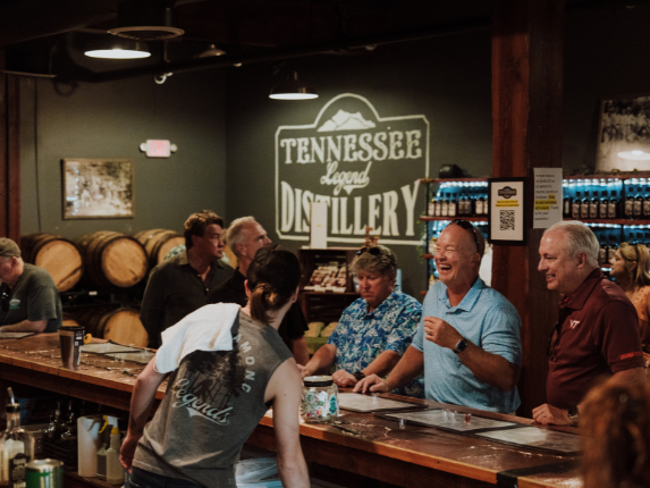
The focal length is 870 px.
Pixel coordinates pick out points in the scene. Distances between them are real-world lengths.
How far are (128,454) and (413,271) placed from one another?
6907 millimetres

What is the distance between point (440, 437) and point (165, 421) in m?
0.91

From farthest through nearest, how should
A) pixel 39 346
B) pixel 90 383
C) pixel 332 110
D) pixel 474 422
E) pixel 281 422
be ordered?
1. pixel 332 110
2. pixel 39 346
3. pixel 90 383
4. pixel 474 422
5. pixel 281 422

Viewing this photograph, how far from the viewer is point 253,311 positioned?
2.53m

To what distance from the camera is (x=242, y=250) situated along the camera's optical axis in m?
4.60

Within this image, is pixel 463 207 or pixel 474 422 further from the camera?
pixel 463 207

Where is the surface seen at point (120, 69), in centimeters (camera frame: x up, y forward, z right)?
(219, 1092, -257)

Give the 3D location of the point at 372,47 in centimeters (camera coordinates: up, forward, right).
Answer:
(195, 863, 47)

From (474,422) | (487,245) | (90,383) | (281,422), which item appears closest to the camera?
(281,422)

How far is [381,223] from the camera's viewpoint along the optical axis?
33.0 ft

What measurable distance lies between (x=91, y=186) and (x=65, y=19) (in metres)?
5.24

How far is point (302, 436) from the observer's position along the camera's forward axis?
306 centimetres

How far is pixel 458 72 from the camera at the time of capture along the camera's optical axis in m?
9.17

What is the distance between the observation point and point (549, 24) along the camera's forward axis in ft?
15.3

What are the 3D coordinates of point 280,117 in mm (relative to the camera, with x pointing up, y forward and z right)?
(1639, 11283, -573)

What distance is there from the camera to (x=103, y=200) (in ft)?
35.5

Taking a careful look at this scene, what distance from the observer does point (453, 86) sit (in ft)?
30.4

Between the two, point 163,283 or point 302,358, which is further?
point 163,283

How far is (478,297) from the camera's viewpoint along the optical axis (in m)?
3.55

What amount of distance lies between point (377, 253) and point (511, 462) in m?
1.75

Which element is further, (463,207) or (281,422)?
(463,207)

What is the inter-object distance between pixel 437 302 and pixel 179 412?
1588 mm

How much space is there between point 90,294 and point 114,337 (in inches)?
23.9
